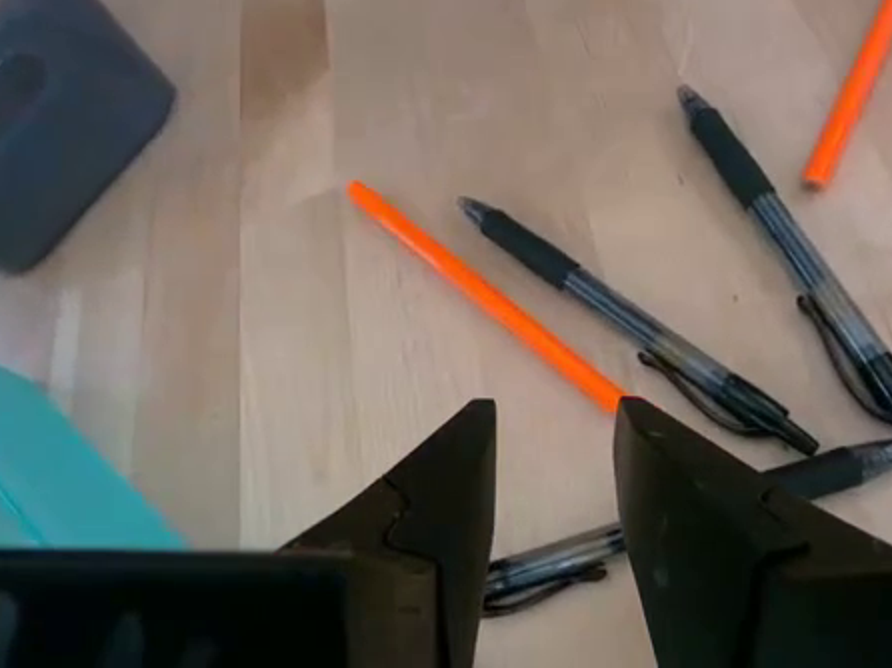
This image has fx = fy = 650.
Does the grey bin near (x=11, y=95) come before or after the image centre in a left-to-right scan? before
Is the teal bin near (x=25, y=485) more or less of a hazard to an arm working on the left side of the view than to one on the right? more
To slide the grey bin near (x=11, y=95) to the nearest side edge of the photo, which way should it move, left or right? left
